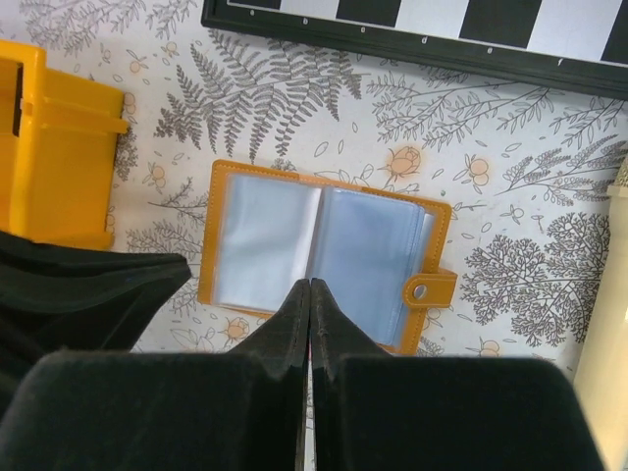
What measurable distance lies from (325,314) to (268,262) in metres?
0.176

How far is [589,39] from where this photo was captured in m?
0.194

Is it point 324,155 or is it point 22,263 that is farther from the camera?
point 324,155

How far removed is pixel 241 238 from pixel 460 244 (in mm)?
151

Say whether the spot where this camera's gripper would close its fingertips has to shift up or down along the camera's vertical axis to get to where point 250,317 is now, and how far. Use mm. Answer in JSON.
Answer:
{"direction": "down", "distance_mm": 39}

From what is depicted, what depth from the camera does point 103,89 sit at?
0.270m

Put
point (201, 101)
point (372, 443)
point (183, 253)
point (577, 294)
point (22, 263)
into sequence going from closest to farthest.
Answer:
point (372, 443), point (22, 263), point (577, 294), point (201, 101), point (183, 253)

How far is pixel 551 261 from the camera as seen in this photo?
232 millimetres

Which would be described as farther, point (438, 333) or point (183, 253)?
point (183, 253)

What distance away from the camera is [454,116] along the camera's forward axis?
0.769 ft

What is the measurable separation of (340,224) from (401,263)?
47mm

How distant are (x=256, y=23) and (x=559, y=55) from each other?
0.173 m

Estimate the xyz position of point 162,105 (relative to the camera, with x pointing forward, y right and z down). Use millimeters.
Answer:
(284, -113, -99)

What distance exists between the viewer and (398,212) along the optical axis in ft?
0.788

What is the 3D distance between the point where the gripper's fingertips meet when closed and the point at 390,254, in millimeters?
109

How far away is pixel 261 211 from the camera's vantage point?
0.903 ft

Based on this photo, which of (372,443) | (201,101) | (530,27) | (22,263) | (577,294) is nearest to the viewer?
(372,443)

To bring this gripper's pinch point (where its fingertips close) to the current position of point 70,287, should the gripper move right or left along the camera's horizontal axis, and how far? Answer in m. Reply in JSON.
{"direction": "left", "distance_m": 0.098}

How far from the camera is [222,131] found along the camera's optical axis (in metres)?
0.275

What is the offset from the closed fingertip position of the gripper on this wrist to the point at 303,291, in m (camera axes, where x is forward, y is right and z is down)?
(-0.019, -0.002, -0.002)

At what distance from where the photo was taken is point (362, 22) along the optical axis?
22.1 centimetres

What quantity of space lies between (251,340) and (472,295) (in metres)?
0.197

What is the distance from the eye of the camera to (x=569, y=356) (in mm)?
237

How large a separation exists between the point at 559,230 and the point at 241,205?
0.206m

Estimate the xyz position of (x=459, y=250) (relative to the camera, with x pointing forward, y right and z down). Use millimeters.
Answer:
(245, 93, 7)

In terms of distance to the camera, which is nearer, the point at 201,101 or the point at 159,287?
the point at 159,287

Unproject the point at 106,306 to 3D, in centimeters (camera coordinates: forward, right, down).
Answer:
(17.8, -9.7, 3.1)
